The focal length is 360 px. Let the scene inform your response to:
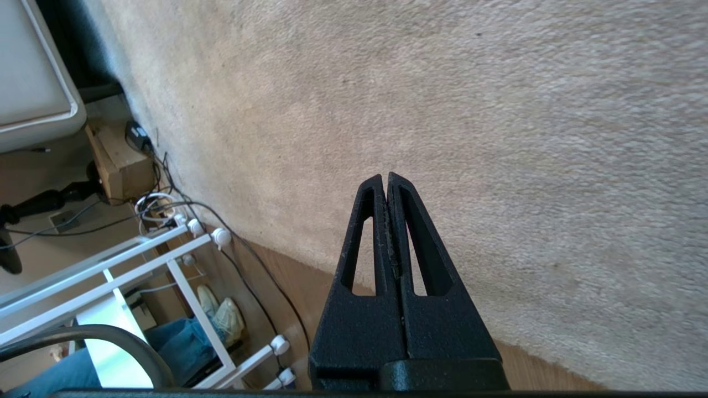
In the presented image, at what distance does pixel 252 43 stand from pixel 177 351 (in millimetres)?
1238

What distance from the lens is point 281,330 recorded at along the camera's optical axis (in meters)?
1.01

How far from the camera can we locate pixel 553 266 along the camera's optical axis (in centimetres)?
29.2

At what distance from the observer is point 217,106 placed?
662 mm

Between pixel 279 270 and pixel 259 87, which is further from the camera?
pixel 279 270

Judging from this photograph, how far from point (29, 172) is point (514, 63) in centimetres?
196.9

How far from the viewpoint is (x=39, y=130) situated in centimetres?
102.2

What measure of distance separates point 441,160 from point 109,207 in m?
1.87

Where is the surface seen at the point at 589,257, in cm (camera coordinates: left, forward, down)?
(-17.6, 26.7, 4.0)

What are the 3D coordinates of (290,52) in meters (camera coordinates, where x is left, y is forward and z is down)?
(0.078, 0.427, -0.182)

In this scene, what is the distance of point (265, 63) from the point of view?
0.48m

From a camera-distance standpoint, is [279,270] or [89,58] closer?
[279,270]

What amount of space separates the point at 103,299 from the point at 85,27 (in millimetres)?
921

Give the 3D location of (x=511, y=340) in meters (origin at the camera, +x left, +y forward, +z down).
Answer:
(-0.158, 0.361, 0.137)

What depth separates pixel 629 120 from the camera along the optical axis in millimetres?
214

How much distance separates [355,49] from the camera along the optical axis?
1.141 ft

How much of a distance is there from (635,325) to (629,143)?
14.0 centimetres

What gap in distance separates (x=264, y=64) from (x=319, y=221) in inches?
9.34

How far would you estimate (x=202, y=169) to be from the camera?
0.91 meters

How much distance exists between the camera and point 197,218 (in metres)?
1.16

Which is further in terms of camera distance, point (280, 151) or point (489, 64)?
point (280, 151)

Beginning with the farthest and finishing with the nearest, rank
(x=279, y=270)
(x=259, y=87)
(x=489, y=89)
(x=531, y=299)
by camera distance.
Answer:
(x=279, y=270) > (x=259, y=87) > (x=531, y=299) > (x=489, y=89)

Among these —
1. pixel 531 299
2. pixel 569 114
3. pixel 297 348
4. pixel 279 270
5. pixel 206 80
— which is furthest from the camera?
pixel 297 348
